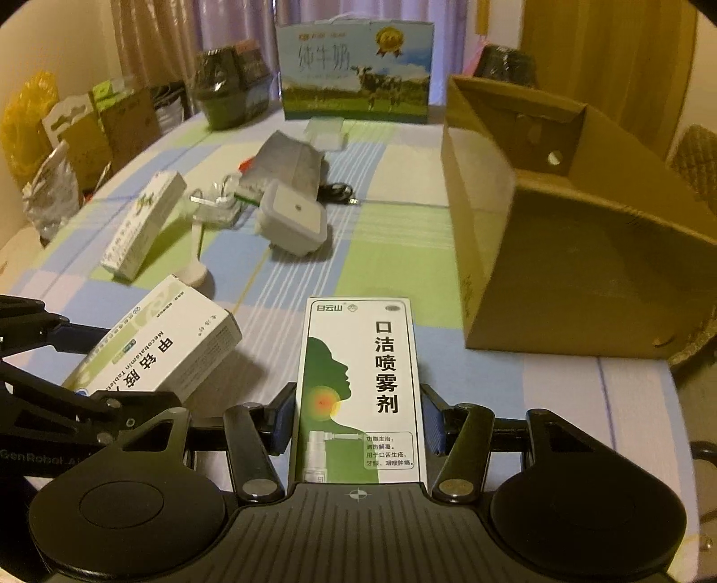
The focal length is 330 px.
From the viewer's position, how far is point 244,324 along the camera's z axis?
9.82 inches

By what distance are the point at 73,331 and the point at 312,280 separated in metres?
0.191

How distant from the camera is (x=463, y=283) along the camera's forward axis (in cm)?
25.6

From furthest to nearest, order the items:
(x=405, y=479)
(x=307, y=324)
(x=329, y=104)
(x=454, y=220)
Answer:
1. (x=329, y=104)
2. (x=454, y=220)
3. (x=307, y=324)
4. (x=405, y=479)

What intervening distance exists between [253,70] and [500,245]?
0.630 meters

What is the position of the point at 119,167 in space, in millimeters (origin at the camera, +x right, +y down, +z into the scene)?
(-894, -541, 947)

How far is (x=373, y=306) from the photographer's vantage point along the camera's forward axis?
157 mm

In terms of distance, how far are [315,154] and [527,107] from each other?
0.958 ft

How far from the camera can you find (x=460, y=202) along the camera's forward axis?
27.5cm

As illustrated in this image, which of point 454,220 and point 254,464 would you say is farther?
point 454,220

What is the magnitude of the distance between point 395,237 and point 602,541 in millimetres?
305

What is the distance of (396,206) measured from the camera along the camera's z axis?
0.355 m

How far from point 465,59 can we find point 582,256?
1.395 meters

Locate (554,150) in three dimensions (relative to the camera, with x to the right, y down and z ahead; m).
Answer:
(0.287, -0.234, 0.388)

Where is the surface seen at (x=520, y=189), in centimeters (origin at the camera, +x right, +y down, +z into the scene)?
(7.5, -5.6, 13.5)

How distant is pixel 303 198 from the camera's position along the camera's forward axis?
305 mm

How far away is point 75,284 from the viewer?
28.8 cm

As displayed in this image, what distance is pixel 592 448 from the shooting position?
6.2 centimetres

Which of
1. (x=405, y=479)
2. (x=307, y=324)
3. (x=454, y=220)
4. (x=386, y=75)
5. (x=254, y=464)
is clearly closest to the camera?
(x=254, y=464)

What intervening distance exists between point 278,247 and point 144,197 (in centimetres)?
16.9

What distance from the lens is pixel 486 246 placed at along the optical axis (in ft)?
0.610

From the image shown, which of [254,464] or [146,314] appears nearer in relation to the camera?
[254,464]

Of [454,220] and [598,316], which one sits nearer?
[598,316]
